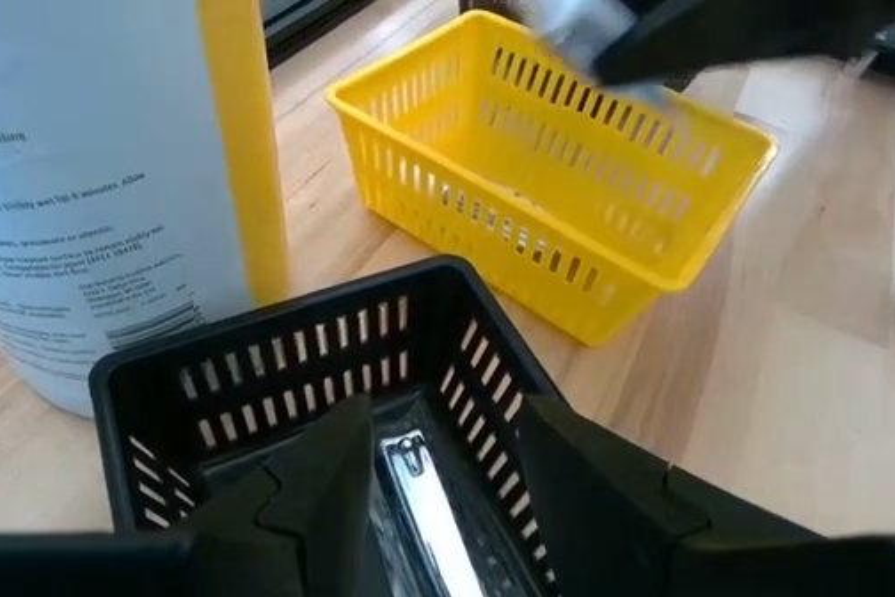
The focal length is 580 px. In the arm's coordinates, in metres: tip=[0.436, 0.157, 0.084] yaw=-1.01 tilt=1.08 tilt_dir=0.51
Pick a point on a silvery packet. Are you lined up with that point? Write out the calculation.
Silvery packet: pixel (419, 517)
Spot straight below the gripper: (412, 565)
Error right in the picture: about 0.002 m
Error up in the picture: about 0.013 m
Picture right, in the arm's axes = (cos(yaw), sin(yaw)) = (cos(-1.01), sin(-1.01)) = (0.532, -0.847)
Picture up, in the arm's axes = (-sin(yaw), cos(yaw)) = (0.847, 0.532)
Move = error right * picture right + error up * picture up = 0.002 * (0.532, -0.847) + 0.013 * (0.847, 0.532) = (0.012, 0.005) m
New position = tip + move = (0.436, 0.157) + (0.012, 0.005) = (0.448, 0.162) m
Length of the move = sqrt(0.012^2 + 0.005^2) = 0.013 m
Lined up (within 0.02 m)? 0.013 < 0.02, so yes
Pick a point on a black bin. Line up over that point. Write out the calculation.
Black bin: pixel (288, 358)
Spot straight below the gripper: (412, 565)
Error right in the picture: about -0.040 m
Error up in the picture: about 0.051 m
Picture right, in the arm's axes = (cos(yaw), sin(yaw)) = (cos(-1.01), sin(-1.01)) = (0.532, -0.847)
Picture up, in the arm's axes = (-sin(yaw), cos(yaw)) = (0.847, 0.532)
Move = error right * picture right + error up * picture up = -0.040 * (0.532, -0.847) + 0.051 * (0.847, 0.532) = (0.022, 0.061) m
New position = tip + move = (0.436, 0.157) + (0.022, 0.061) = (0.458, 0.218) m
Length of the move = sqrt(0.022^2 + 0.061^2) = 0.065 m
Lined up before moving (within 0.02 m)? 0.065 >= 0.02, so no
